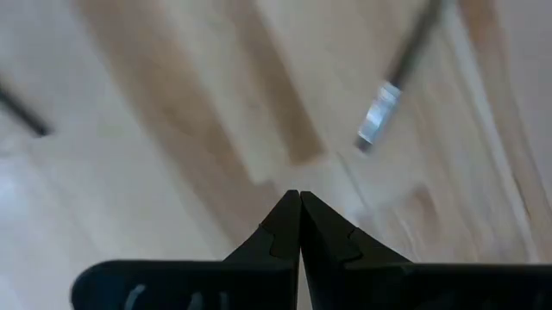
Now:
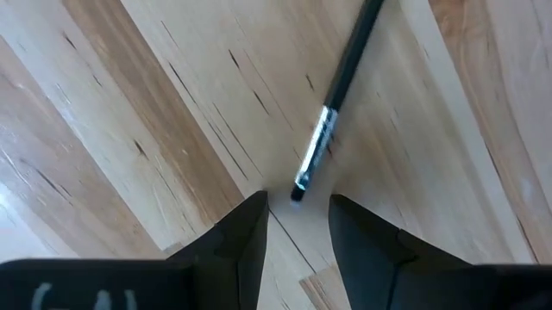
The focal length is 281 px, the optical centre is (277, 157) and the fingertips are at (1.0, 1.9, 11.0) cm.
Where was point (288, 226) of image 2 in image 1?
[354, 172]
